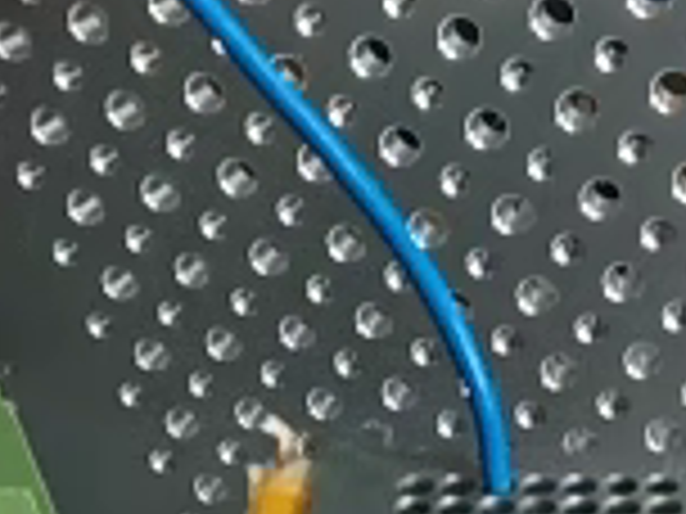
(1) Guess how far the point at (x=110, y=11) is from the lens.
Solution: Looks like 30.2 centimetres.
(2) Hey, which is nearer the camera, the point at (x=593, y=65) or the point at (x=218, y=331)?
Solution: It's the point at (x=593, y=65).
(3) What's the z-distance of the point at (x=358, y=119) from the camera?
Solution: I'd estimate 29.4 centimetres.
